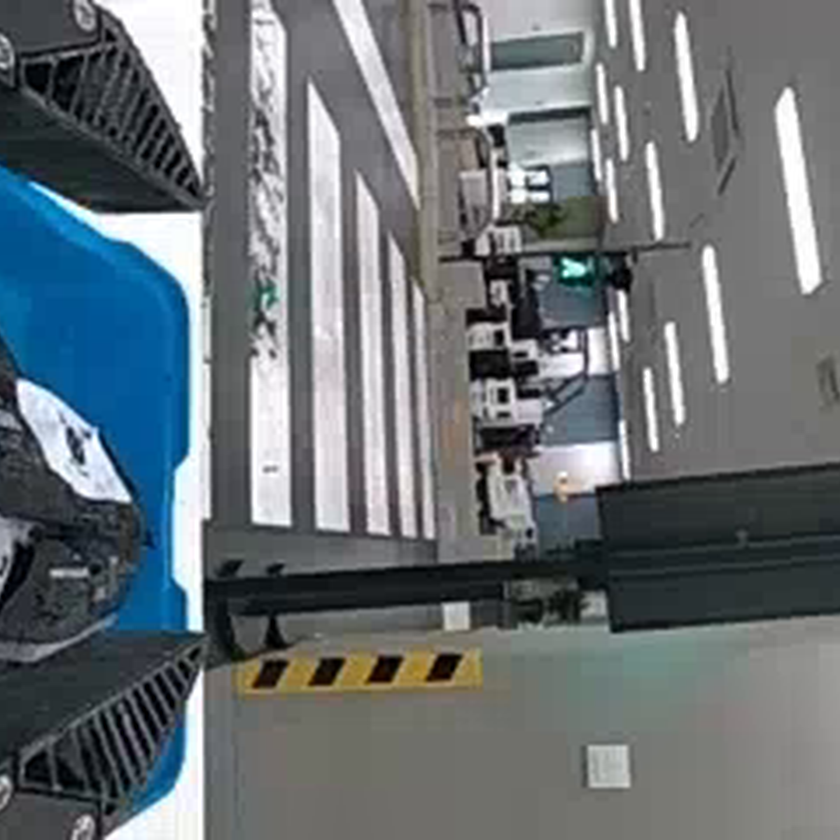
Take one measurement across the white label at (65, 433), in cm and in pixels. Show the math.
True size ≈ 6.4 cm
Opposite edges: (40, 387), (100, 498)
Apparent size = √((100 - 40)² + (498 - 387)²) = 126 px
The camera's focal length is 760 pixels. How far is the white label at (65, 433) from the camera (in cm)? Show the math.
Depth = focal length · true size / apparent size = 760 · 6.4 / 126 = 38.6 cm
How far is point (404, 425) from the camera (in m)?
5.58
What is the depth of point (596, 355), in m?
8.44
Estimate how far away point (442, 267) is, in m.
7.41
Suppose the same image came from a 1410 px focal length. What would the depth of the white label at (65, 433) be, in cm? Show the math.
Depth = focal length · true size / apparent size = 1410 · 6.4 / 126 = 71.6 cm
